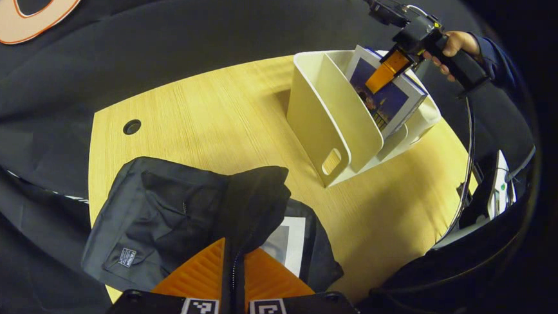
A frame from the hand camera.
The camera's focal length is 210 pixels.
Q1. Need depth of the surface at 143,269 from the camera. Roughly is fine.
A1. about 23 cm

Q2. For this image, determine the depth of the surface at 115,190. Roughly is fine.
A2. about 28 cm

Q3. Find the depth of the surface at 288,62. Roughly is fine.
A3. about 62 cm

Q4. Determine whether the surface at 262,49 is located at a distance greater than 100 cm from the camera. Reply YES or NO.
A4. NO

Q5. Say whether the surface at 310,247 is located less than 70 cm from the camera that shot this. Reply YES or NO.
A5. YES

